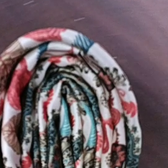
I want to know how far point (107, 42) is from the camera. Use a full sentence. The camera sees point (107, 42) at a depth of 14.6 centimetres.
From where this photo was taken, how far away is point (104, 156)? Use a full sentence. In camera coordinates, point (104, 156) has a depth of 6.9 centimetres.
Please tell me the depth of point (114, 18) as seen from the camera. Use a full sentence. In camera coordinates, point (114, 18) has a depth of 15.1 centimetres.
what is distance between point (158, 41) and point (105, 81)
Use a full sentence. The distance from point (158, 41) to point (105, 81) is 10.0 centimetres.
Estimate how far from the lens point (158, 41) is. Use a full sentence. Point (158, 41) is at a depth of 15.2 centimetres.
